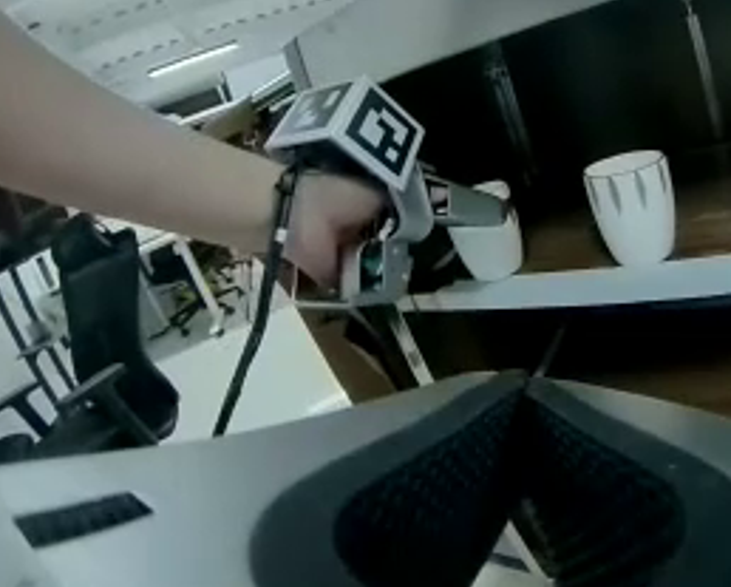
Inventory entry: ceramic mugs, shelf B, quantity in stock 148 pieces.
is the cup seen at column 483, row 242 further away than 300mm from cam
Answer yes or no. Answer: Yes
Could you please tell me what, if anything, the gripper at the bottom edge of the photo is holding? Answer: The gripper at the bottom edge does not appear to be holding anything.
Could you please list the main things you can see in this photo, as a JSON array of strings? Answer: ["white cups", "shelf", "person's arm", "hand-held gripper device", "cube with black-and-white marker patterns", "black cable", "black office chair", "white desk", "ceiling light", "dark textured gripper fingers"]
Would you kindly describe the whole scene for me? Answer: The photo shows an indoor space that looks like an office, seen at a tilt, with a black office chair and white desks on the left. An arm reaches in from the left with a gripper device topped by a patterned cube, towards one of two white cups on a shelf. Two dark textured gripper fingers are visible at the bottom of the view.
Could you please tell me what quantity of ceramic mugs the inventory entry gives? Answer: The inventory entry gives a quantity of 148 pieces.
